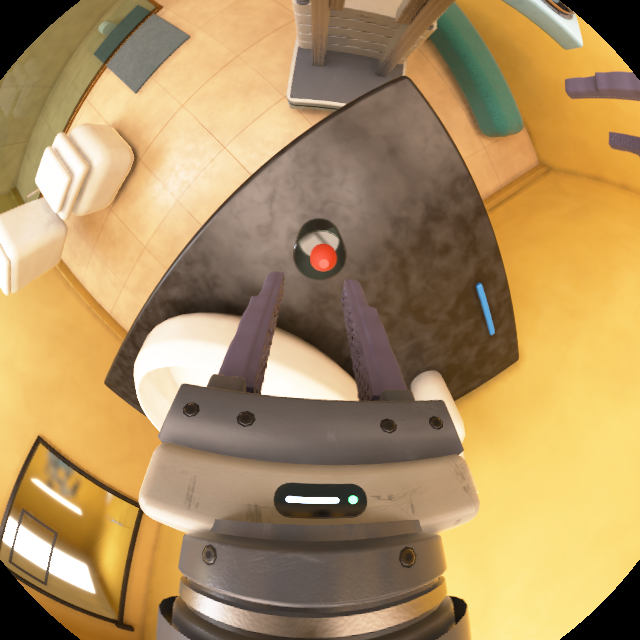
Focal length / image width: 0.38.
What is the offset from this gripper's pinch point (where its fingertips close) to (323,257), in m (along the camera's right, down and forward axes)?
(0.009, -0.051, 0.115)

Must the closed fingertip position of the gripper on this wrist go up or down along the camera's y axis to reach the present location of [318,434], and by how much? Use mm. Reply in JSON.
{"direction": "down", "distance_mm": 51}

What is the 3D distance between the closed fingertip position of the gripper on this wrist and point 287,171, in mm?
268

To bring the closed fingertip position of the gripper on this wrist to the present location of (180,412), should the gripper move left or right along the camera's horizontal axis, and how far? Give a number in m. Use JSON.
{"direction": "left", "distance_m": 0.032}

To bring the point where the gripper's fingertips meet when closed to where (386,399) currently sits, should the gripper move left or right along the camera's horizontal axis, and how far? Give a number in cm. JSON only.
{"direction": "right", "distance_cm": 2.7}

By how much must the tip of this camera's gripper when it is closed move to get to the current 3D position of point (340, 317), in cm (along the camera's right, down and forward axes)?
(4.5, 1.9, 31.2)

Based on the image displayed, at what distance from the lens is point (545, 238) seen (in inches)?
28.94

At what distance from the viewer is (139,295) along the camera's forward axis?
156.5 centimetres

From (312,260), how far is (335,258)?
1.14 inches

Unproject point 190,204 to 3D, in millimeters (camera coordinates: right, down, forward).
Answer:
(-809, -722, 1235)

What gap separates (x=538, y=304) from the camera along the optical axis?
624 millimetres

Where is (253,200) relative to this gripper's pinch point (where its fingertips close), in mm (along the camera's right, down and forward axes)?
(-104, -172, 184)

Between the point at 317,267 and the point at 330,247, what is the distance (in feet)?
0.10

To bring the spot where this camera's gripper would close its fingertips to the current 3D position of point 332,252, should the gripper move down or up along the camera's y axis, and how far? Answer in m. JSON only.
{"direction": "up", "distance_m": 0.060}

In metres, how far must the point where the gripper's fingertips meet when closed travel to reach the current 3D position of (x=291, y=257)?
0.26

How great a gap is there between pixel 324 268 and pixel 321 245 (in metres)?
0.03

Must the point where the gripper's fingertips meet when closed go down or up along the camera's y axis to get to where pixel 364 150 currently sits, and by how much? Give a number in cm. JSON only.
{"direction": "up", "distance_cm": 24.2}

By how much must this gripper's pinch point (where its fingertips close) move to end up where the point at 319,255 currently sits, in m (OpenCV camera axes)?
(0.004, -0.054, 0.117)

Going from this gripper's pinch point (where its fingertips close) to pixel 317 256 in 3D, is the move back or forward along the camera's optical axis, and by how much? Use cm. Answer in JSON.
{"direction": "forward", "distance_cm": 11.8}

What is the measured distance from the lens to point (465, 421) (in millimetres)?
591
